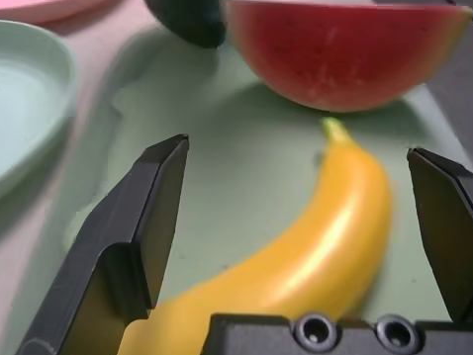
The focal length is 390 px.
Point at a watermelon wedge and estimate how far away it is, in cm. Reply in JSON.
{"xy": [329, 57], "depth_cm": 21.9}
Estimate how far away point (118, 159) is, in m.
0.219
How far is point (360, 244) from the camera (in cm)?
14.9
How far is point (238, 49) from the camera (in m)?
0.239
